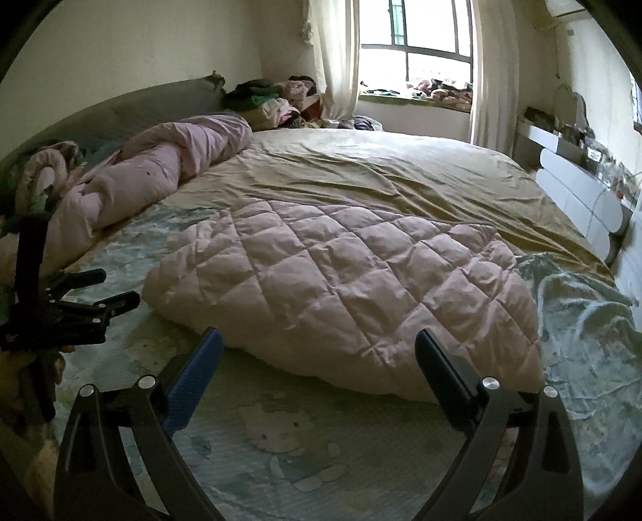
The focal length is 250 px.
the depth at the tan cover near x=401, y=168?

77.7 centimeters

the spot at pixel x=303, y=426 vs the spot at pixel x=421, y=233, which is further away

The spot at pixel x=421, y=233

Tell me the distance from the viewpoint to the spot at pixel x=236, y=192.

72.3 centimeters

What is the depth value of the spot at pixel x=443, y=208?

54.1 centimeters

